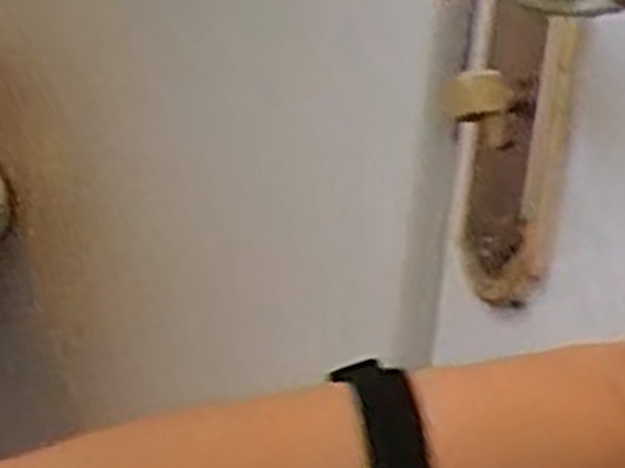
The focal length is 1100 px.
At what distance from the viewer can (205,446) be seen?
1.188 ft

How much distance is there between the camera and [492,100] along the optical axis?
460mm

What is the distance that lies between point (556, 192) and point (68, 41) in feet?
1.59

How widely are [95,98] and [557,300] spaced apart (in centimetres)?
53.6

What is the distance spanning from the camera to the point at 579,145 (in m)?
0.44

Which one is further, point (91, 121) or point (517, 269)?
point (91, 121)

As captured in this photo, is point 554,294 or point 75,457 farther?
point 554,294

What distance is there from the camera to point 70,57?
0.85 metres

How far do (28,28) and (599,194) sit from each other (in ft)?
1.74

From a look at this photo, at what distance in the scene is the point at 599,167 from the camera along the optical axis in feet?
1.41

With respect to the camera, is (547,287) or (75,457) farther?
(547,287)

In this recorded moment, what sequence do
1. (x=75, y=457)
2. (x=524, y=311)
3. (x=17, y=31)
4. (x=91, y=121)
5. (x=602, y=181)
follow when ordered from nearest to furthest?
1. (x=75, y=457)
2. (x=602, y=181)
3. (x=524, y=311)
4. (x=17, y=31)
5. (x=91, y=121)

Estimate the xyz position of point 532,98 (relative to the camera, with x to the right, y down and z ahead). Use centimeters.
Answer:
(8.8, -5.4, 45.3)

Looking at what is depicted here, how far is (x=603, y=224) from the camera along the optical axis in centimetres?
43.4

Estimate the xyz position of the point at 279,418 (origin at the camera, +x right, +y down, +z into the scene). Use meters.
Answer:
(-0.011, 0.063, 0.370)

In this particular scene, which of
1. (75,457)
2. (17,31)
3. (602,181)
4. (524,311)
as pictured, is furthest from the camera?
(17,31)

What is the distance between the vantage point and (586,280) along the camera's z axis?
1.487 feet

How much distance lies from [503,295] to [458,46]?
0.12 metres

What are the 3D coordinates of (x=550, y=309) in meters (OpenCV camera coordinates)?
(0.100, 0.032, 0.467)

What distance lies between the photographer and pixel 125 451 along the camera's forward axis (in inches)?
14.06

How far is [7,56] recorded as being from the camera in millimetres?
878

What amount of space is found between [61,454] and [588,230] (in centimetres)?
21.9

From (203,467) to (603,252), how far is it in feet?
0.60
